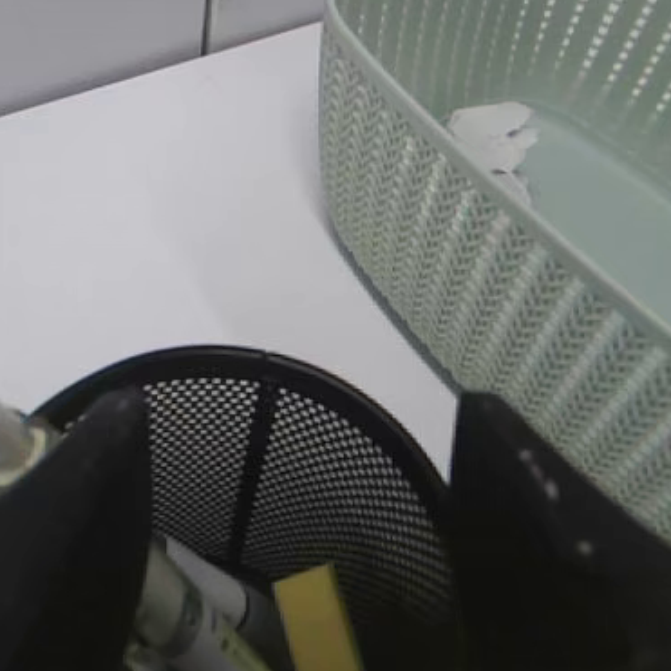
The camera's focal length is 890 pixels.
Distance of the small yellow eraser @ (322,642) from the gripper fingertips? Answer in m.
0.068 m.
